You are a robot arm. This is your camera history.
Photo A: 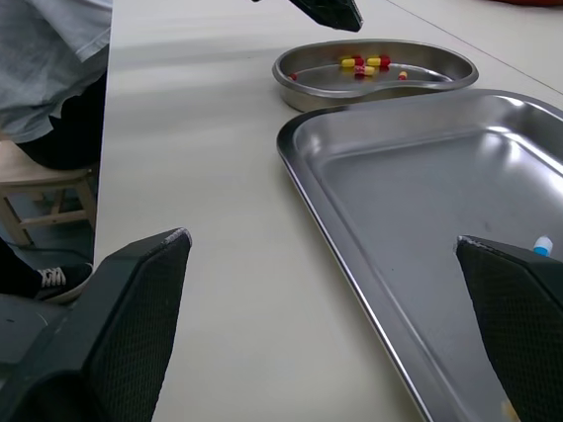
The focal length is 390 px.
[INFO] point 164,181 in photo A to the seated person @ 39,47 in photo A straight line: 32.1 inches
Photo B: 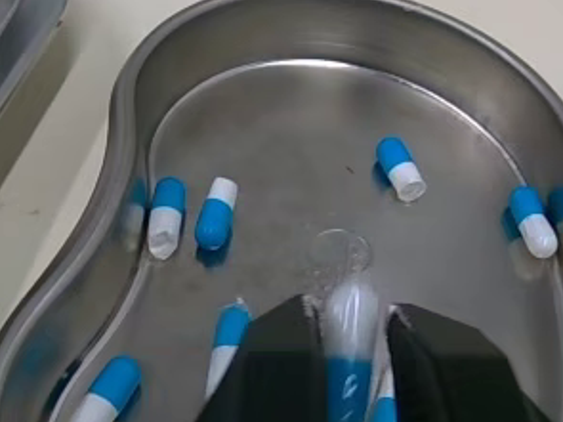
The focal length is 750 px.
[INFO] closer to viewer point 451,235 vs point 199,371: point 199,371
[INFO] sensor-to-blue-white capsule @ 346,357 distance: 5.7 inches
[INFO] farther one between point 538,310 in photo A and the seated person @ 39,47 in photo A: the seated person @ 39,47 in photo A
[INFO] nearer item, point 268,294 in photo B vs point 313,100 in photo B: point 268,294 in photo B
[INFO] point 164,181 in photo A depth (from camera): 9.7 inches
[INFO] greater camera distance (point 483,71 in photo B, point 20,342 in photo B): point 483,71 in photo B
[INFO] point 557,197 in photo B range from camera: 7.0 inches
